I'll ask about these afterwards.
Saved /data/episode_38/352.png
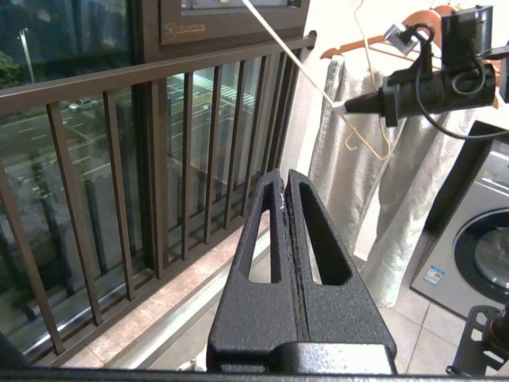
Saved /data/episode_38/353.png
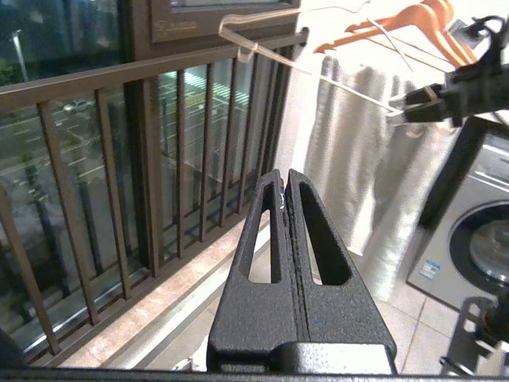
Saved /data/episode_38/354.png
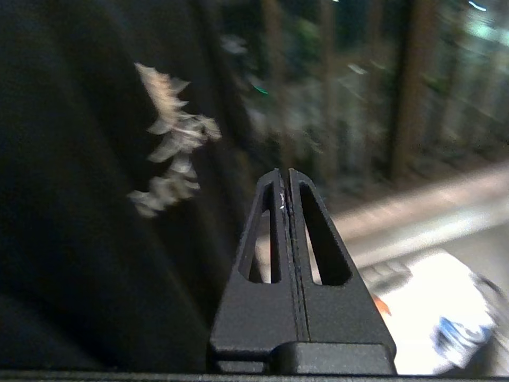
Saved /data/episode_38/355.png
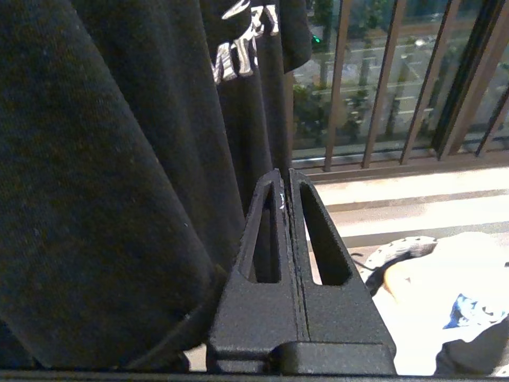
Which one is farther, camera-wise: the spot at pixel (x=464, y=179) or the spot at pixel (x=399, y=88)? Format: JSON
{"estimate": "spot at pixel (x=464, y=179)"}

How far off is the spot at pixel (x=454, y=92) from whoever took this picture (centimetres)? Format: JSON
{"estimate_cm": 100.5}

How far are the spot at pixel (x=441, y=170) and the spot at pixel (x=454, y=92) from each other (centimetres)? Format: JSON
{"estimate_cm": 27.0}

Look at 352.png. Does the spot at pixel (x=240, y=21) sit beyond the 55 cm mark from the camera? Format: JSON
{"estimate": true}

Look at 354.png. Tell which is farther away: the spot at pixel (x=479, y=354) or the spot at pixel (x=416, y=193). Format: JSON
{"estimate": "spot at pixel (x=416, y=193)"}

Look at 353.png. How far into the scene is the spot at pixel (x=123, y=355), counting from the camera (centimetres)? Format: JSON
{"estimate_cm": 116.2}

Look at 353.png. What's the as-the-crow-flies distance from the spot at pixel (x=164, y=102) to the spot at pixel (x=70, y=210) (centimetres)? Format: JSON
{"estimate_cm": 38.9}

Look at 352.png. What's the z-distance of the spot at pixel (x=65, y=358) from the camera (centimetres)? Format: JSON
{"estimate_cm": 101.8}

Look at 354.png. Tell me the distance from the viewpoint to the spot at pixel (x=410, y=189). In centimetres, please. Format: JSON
{"estimate_cm": 124.4}

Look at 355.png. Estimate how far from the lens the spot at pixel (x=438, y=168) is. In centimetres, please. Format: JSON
{"estimate_cm": 115.5}

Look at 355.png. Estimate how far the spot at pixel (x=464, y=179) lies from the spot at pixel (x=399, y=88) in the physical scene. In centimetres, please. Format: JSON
{"estimate_cm": 41.0}

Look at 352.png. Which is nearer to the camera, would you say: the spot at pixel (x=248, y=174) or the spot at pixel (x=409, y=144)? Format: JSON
{"estimate": "spot at pixel (x=409, y=144)"}

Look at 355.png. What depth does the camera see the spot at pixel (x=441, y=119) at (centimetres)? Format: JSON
{"estimate_cm": 107.6}

